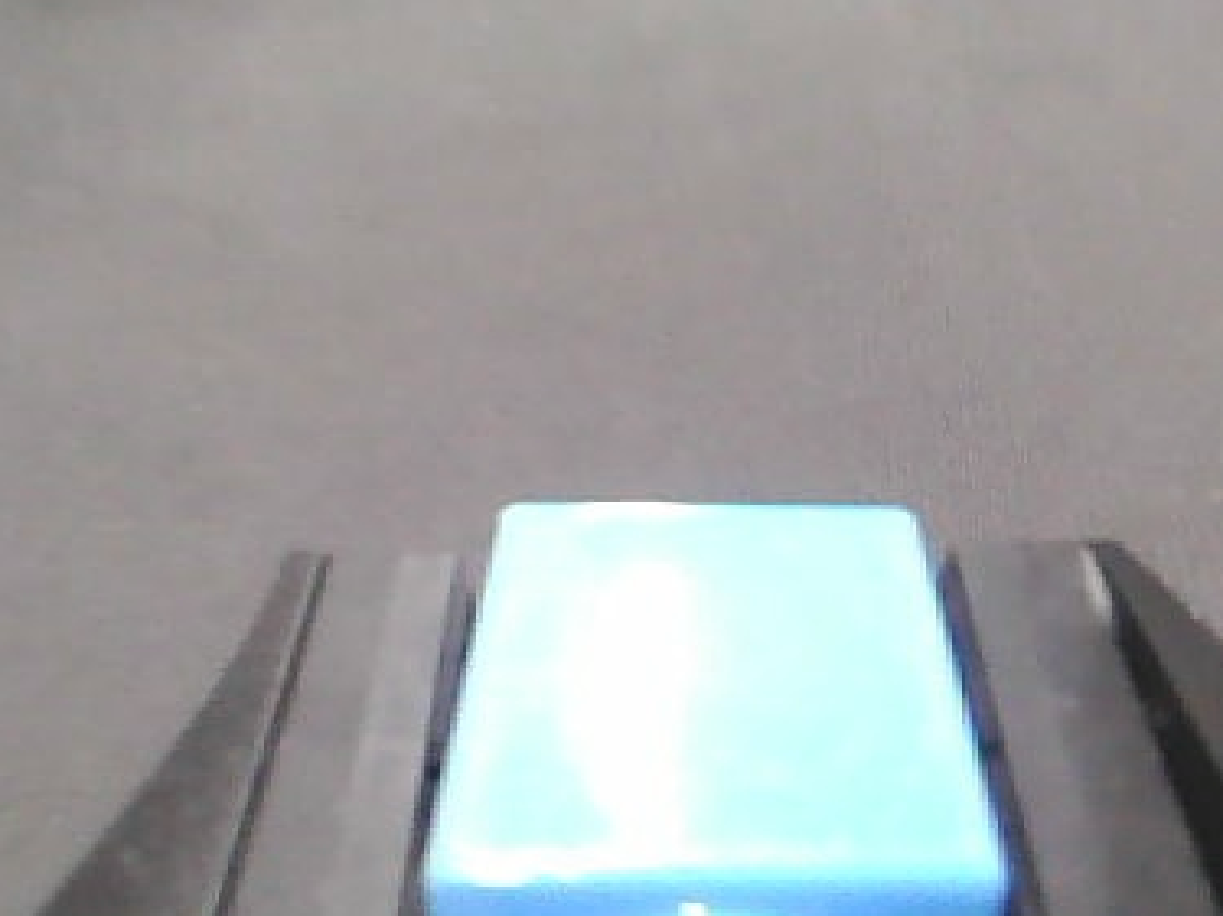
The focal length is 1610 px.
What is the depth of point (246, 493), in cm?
49.7
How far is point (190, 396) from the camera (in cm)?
53.8
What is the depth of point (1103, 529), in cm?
45.4
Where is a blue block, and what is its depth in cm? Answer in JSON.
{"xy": [715, 842], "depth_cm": 8.3}
